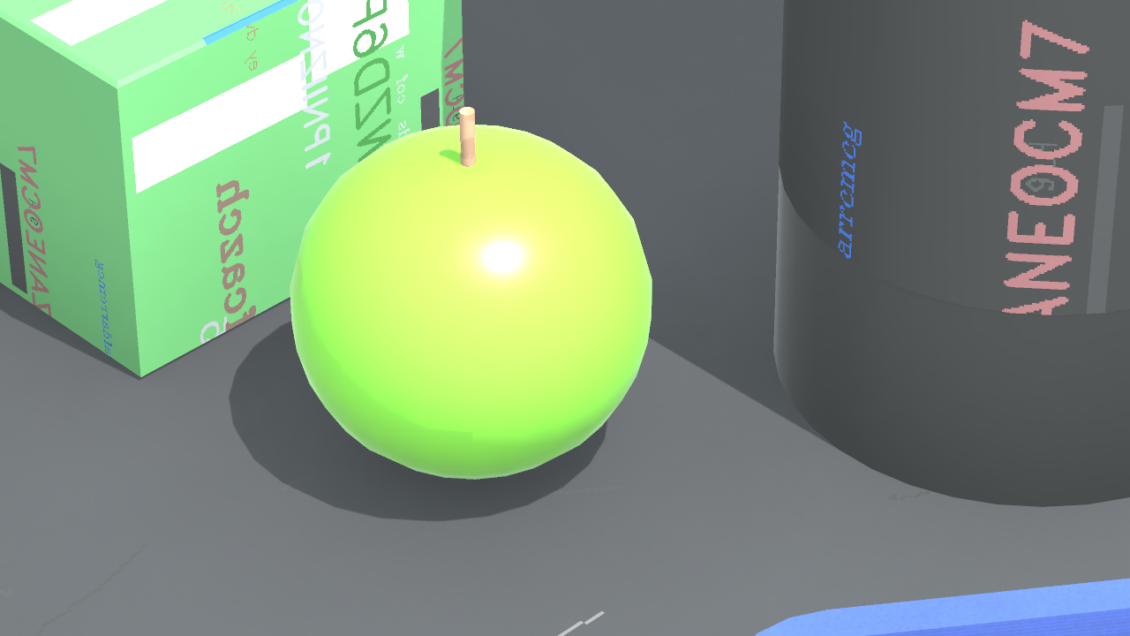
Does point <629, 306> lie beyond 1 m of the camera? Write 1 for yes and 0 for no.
0
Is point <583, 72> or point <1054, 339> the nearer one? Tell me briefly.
Between point <583, 72> and point <1054, 339>, the lens is nearest to point <1054, 339>.
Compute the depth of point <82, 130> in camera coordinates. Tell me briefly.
From the viewpoint of this photo, point <82, 130> is 0.699 m away.
